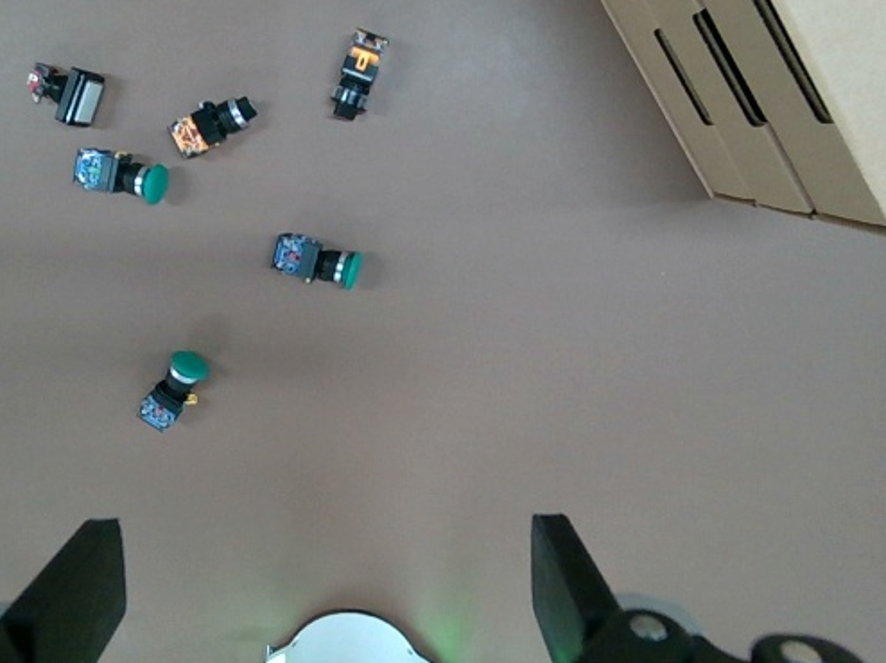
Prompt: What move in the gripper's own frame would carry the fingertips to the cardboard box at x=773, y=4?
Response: Right 23.4 centimetres, up 18.3 centimetres and forward 23.5 centimetres

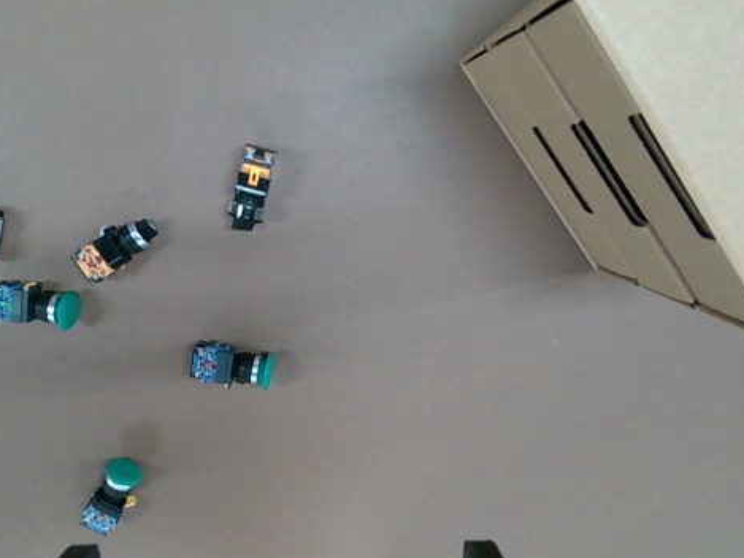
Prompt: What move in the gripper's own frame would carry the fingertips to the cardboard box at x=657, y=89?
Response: Right 19.1 centimetres, up 16.8 centimetres and forward 18.1 centimetres

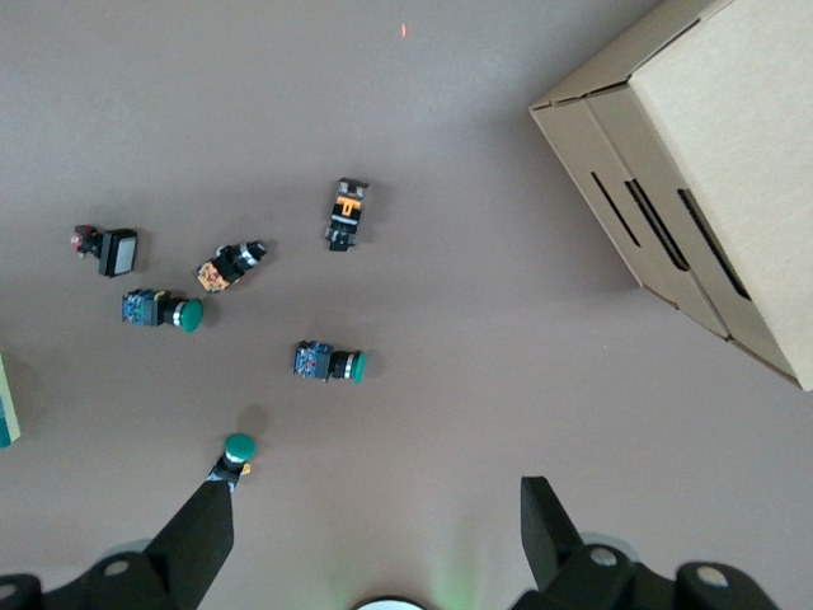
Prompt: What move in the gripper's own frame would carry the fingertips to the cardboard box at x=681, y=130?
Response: Right 16.6 centimetres, up 14.6 centimetres and forward 12.8 centimetres

